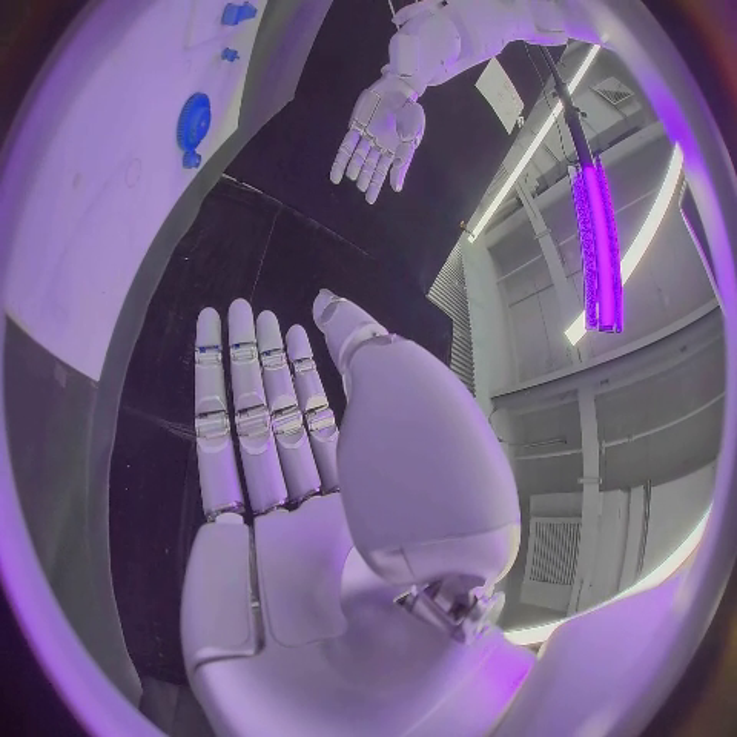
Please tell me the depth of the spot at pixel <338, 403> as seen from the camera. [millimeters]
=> approximately 745 mm
